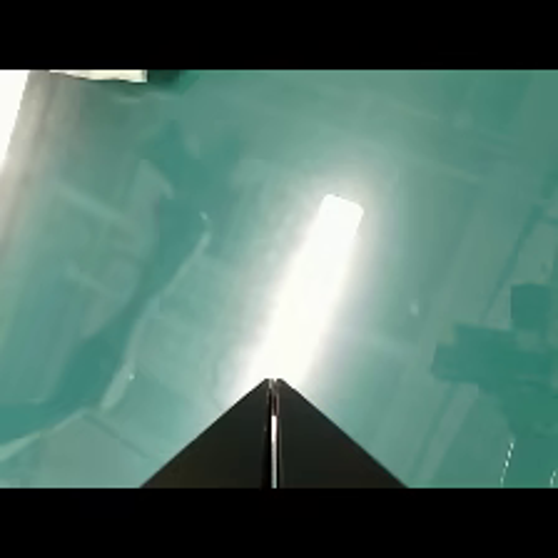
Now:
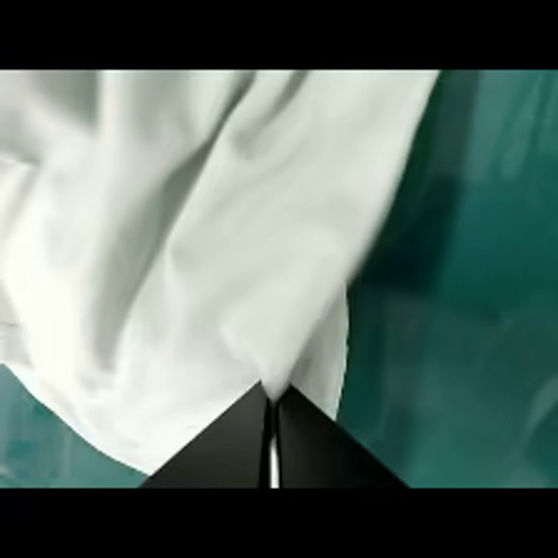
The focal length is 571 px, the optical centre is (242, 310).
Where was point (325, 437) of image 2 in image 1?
on the gripper
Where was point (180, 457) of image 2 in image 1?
on the gripper
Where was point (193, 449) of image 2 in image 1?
on the gripper
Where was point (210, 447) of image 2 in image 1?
on the gripper
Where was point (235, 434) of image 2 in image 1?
on the gripper
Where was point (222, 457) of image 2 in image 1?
on the gripper
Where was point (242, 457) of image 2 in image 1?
on the gripper
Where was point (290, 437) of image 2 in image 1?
on the gripper
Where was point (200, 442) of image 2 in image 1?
on the gripper
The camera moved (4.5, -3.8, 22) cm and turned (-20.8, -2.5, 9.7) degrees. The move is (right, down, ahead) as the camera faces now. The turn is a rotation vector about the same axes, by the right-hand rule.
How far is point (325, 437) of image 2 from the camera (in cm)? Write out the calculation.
Same point in image 1: it moves with the camera, so can't triangulate
Depth ≈ 12.4 cm
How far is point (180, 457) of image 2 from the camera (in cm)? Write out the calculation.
Same point in image 1: it moves with the camera, so can't triangulate
Depth ≈ 11.5 cm
